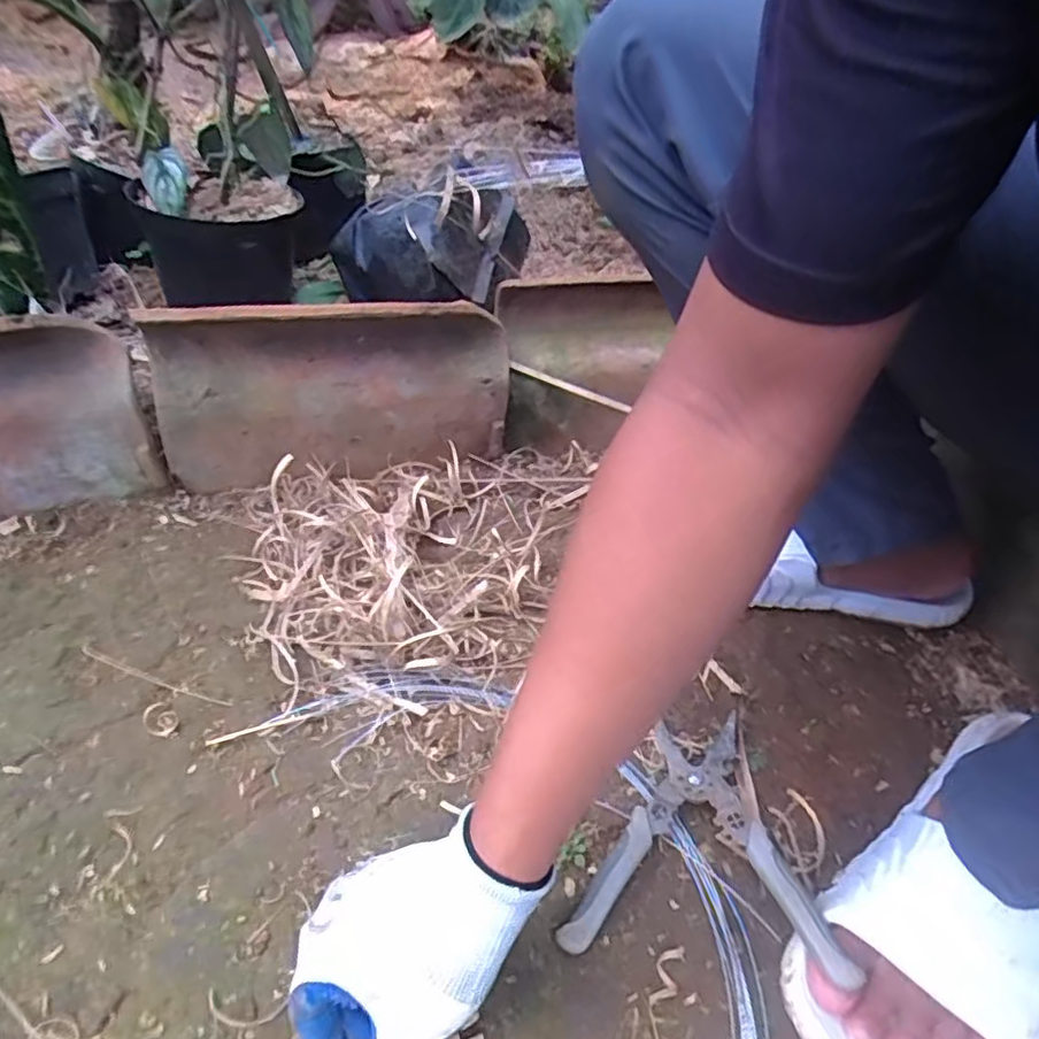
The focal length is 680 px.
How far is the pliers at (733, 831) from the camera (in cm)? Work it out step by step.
Edge pixels: (555, 940), (837, 942)
Physical span across the line of sight ~ 19.1 cm
Span in pixels = sqrt((837 - 555)**2 + (942 - 940)**2) = 282 px
Depth = focal length * physical span / span in pixels = 680 * 19.1 / 282 = 46.1 cm
